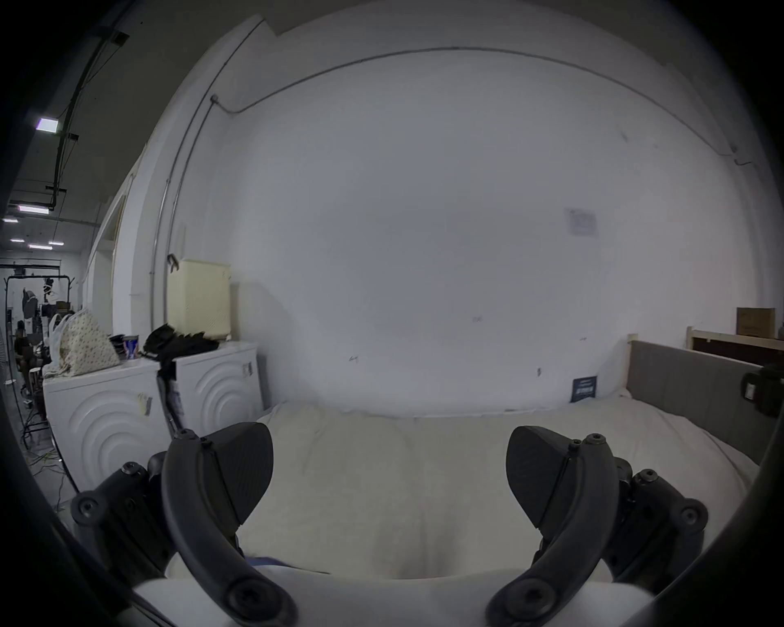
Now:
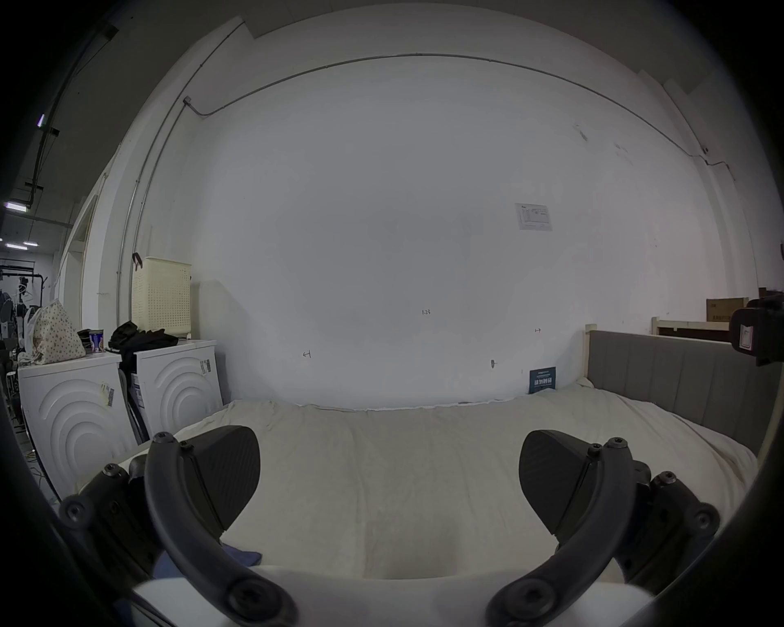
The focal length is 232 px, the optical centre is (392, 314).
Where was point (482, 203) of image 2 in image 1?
[531, 207]
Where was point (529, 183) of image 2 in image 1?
[575, 187]
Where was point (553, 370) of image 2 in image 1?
[594, 379]
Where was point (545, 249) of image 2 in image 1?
[592, 257]
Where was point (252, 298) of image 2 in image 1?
[296, 301]
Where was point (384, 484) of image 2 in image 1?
[445, 497]
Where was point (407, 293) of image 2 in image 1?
[459, 300]
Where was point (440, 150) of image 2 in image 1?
[487, 151]
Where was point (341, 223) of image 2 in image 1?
[389, 226]
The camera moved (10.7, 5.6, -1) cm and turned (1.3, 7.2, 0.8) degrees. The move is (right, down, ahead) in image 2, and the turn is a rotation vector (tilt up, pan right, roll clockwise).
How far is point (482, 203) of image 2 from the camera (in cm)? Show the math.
In image 1: (531, 207)
Lens distortion: too large to triangulate
Estimated depth ≈ 111.8 cm
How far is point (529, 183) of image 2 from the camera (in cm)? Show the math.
In image 1: (575, 187)
Lens distortion: too large to triangulate
Estimated depth ≈ 109.2 cm
